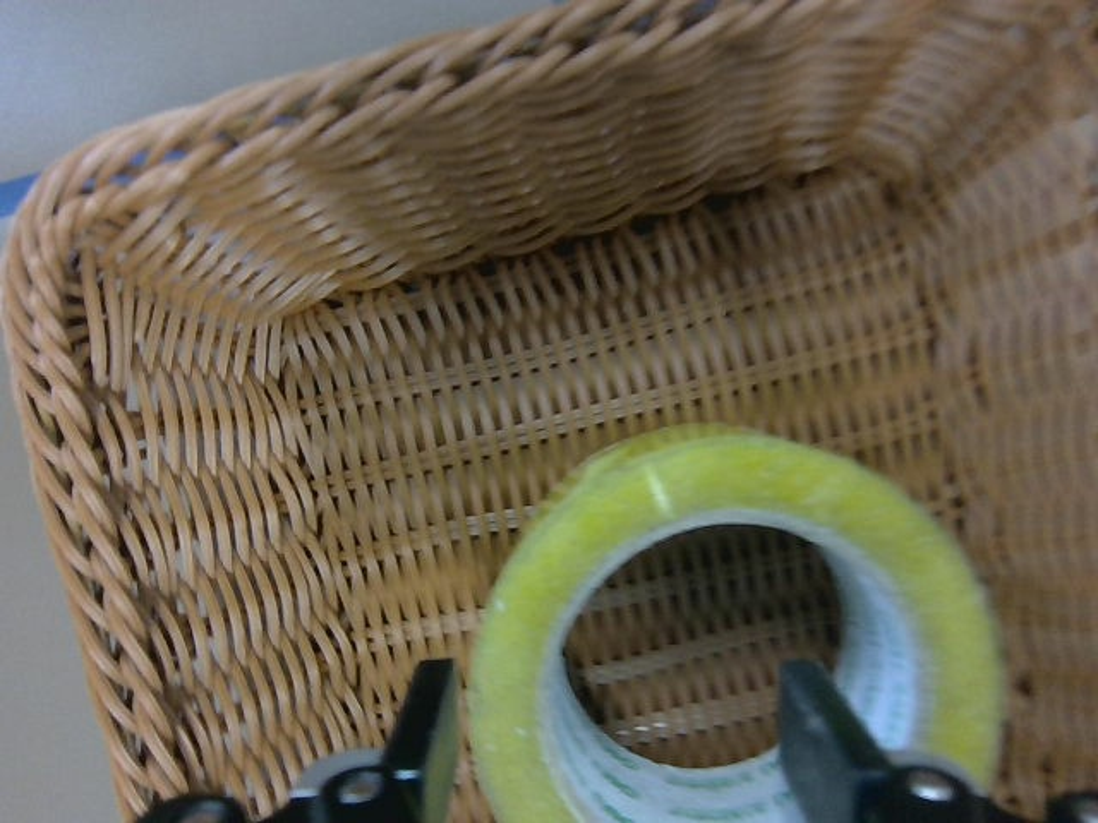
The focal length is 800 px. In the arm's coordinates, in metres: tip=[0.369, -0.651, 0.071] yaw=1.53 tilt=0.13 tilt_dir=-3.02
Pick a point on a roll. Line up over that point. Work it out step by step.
Roll: at (920, 667)
Going straight down, the gripper lands at: (604, 621)
Offset right in the image ≈ 0.068 m
Offset up in the image ≈ 0.001 m
Image right, in the arm's axes = (cos(yaw), sin(yaw)) = (cos(1.53), sin(1.53)) = (0.041, 0.999)
Image up, in the arm's axes = (-sin(yaw), cos(yaw)) = (-0.999, 0.041)
Move = offset right × image right + offset up × image up = 0.068 × (0.041, 0.999) + 0.001 × (-0.999, 0.041) = (0.002, 0.068) m
New position = tip + move = (0.369, -0.651) + (0.002, 0.068) = (0.371, -0.583) m
Length of the move = √(0.002² + 0.068²) = 0.068 m
Lined up before moving (within 0.02 m)? 0.068 ≥ 0.02, so no
